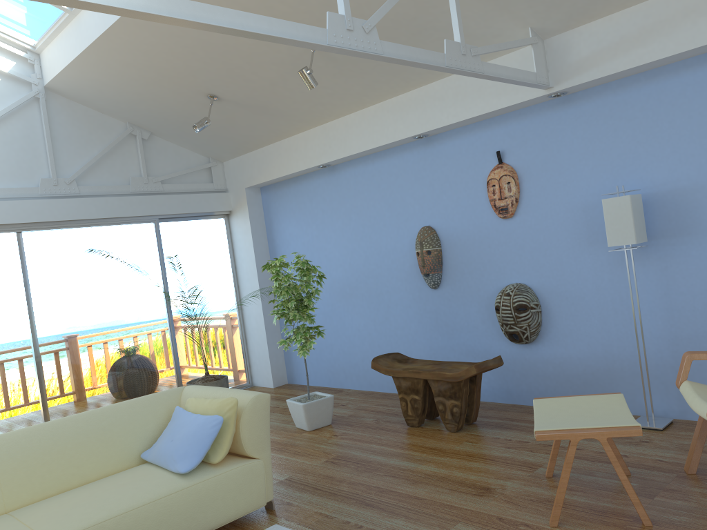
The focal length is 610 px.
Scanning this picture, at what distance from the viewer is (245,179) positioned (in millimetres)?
6615

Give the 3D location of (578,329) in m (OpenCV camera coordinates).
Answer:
(1.58, 0.45, 4.30)

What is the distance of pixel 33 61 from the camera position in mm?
5579

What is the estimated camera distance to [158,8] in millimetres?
2126

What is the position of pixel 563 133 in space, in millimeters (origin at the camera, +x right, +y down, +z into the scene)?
(1450, -907, 4222)

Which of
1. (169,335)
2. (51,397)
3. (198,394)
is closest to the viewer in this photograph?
(198,394)

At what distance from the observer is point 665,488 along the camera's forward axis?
2946mm

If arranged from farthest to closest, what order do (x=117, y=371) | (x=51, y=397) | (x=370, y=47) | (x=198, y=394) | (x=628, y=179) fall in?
(x=117, y=371) > (x=51, y=397) > (x=628, y=179) > (x=198, y=394) > (x=370, y=47)

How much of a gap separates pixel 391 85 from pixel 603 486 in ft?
10.6

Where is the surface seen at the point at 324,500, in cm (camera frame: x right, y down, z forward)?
(-16, 130, 339)

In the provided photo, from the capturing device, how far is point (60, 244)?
5.63 m

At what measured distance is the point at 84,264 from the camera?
5765 mm

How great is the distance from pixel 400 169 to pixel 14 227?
11.2 ft

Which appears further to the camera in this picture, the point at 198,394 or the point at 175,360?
the point at 175,360

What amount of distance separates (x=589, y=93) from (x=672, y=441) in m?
2.24

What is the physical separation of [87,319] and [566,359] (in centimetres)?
425

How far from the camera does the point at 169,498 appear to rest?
2.88 metres

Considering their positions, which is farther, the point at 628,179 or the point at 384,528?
the point at 628,179

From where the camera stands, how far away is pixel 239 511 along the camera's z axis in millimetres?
3118

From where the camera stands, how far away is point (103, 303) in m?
5.86

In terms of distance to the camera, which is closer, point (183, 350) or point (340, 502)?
point (340, 502)

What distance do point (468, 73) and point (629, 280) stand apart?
164 cm

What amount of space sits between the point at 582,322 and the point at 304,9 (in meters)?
2.85
